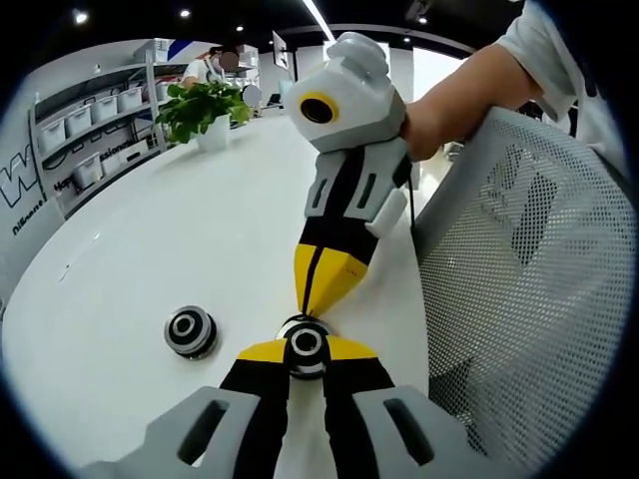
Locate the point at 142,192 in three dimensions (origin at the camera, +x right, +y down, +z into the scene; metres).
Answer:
(-0.480, -0.140, 0.429)

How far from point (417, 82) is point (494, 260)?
5.753 metres

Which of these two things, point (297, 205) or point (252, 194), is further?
point (252, 194)

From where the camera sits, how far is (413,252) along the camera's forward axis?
20.9cm

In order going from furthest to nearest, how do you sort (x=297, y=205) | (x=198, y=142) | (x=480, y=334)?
(x=198, y=142), (x=297, y=205), (x=480, y=334)

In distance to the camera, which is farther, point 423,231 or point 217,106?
point 217,106

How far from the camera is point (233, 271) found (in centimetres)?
19.7

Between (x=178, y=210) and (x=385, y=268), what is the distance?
1.121 feet

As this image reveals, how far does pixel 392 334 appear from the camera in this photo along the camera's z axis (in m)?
0.142

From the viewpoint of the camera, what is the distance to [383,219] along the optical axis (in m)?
0.121

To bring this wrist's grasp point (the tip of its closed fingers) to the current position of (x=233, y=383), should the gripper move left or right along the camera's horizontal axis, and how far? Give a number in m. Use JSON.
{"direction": "left", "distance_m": 0.034}

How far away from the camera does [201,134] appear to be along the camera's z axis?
2.010 feet

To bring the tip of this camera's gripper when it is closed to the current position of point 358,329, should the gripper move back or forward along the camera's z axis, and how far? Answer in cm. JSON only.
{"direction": "forward", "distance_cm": 3.2}

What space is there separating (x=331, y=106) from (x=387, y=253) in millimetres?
154

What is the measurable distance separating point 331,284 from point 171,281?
175mm

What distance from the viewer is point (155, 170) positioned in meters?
0.610

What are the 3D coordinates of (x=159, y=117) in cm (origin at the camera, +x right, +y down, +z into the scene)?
(-54.5, -43.8, 48.8)

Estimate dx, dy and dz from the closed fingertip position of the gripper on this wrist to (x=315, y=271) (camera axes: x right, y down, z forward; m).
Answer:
(-0.004, -0.040, 0.020)

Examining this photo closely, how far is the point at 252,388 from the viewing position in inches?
2.41

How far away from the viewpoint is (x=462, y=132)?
0.165 metres

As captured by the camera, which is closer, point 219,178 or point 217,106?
point 219,178

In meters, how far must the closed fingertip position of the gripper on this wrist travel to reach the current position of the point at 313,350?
0.009

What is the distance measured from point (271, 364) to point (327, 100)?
0.463 ft

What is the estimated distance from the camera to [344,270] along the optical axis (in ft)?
0.410

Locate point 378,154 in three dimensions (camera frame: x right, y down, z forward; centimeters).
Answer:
(4.2, -5.9, 12.8)

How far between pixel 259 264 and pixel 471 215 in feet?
0.739

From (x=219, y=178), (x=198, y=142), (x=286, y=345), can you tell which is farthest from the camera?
(x=198, y=142)
